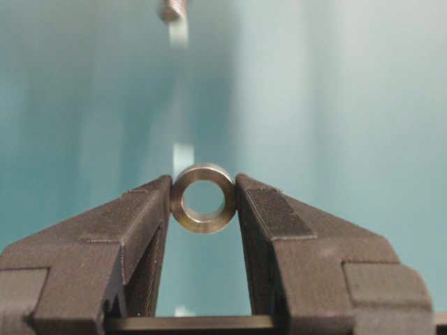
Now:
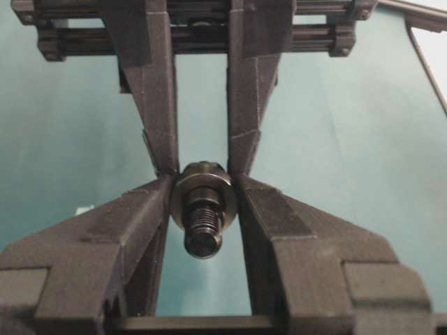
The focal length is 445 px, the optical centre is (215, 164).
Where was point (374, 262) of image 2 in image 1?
on the gripper
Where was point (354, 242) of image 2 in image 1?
on the gripper
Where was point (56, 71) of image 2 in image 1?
out of view
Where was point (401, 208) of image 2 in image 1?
out of view
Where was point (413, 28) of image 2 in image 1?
out of view
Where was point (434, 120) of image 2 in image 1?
out of view
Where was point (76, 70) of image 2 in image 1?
out of view
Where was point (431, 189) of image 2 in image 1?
out of view
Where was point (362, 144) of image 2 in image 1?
out of view
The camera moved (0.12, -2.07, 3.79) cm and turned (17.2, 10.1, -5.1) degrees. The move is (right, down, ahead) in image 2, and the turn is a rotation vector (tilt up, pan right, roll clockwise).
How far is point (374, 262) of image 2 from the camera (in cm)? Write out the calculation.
Match in image 1: it moves with the camera, so can't triangulate
Estimated depth ≈ 7.8 cm
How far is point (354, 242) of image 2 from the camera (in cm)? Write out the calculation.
Match in image 1: it moves with the camera, so can't triangulate
Estimated depth ≈ 8.3 cm
